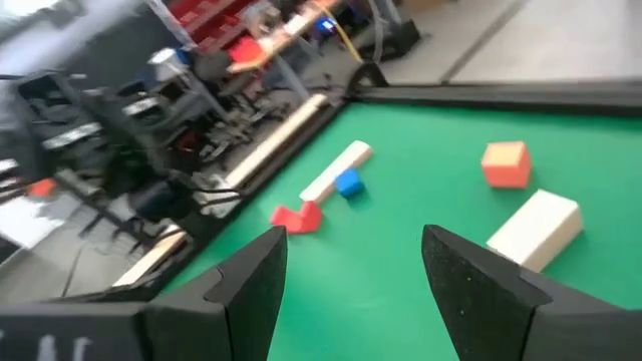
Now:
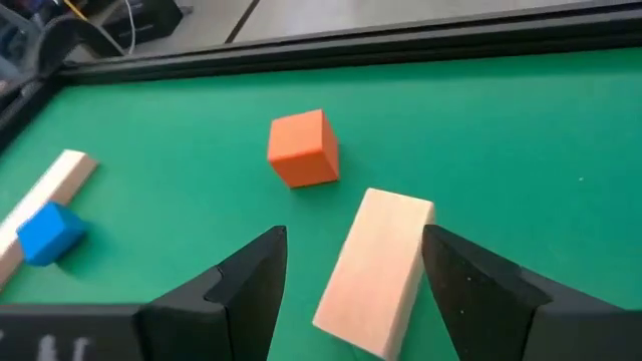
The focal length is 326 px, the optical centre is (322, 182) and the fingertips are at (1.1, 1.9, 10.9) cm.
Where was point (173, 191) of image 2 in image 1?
[416, 175]
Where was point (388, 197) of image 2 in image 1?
[549, 196]
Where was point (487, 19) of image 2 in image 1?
out of view
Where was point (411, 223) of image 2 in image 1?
[558, 211]
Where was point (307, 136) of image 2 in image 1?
[510, 157]
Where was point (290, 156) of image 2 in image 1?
[496, 166]
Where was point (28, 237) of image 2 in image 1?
[340, 180]
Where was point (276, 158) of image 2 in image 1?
[486, 167]
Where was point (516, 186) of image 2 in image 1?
out of view
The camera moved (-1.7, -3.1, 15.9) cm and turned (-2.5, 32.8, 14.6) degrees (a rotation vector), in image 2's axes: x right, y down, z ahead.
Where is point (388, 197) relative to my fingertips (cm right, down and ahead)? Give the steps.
Same point in image 1: (549, 196)
Lens distortion: too large to triangulate
Depth by eye ≈ 13.3 cm
Right of the camera = (x − centre x) × depth ÷ focal length = (388 − 322) × 13.3 ÷ 326 = 2.7 cm
Down from the camera = (y − centre y) × depth ÷ focal length = (197 − 182) × 13.3 ÷ 326 = 0.6 cm
From the fingertips = (right, down, depth) − fingertips = (2.7, 0.6, 13.3) − (1.1, 1.9, 10.9) = (1.6, -1.3, 2.4) cm
Between the fingers? no
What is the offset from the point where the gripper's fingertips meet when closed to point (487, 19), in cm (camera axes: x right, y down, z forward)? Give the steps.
Same point in image 1: out of view, so can't triangulate
Depth by eye ≈ 19.2 cm
Right of the camera ≈ 9.8 cm
Down from the camera ≈ -9.8 cm
From the fingertips = (right, down, depth) − fingertips = (9.8, -9.8, 19.2) − (1.1, 1.9, 10.9) = (8.7, -11.7, 8.3) cm
Between the fingers? no
